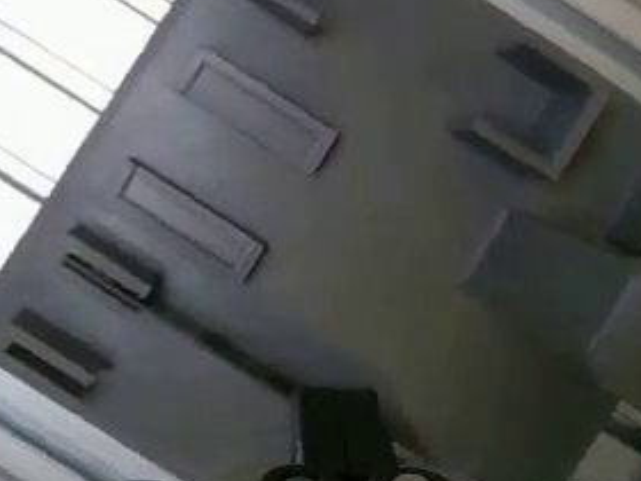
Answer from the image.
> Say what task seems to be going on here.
possibly fitting parts into a fixture
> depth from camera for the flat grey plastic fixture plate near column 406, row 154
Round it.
Approximately 33 cm
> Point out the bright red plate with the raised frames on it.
the plate is grey, not red
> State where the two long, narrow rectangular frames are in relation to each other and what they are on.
The two frames are next to each other on the grey plate.
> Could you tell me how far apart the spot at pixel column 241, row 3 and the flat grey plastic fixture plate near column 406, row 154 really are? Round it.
Approximately 8 cm
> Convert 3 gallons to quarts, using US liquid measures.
12 quarts
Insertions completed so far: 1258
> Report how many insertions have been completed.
1258 insertions
